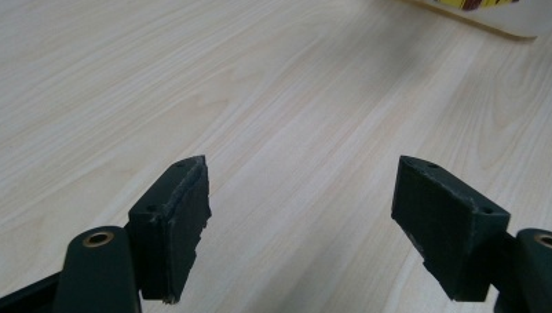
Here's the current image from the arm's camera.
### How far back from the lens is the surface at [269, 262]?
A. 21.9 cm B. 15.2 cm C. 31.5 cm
B.

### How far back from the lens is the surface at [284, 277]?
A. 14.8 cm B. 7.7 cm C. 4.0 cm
A.

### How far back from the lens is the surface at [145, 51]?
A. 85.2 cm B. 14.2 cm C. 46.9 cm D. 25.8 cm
D.

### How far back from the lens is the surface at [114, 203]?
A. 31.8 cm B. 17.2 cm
B.

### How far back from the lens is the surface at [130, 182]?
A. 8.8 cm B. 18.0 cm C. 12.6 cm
B.

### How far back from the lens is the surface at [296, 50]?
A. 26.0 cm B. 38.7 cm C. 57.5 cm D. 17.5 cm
A.

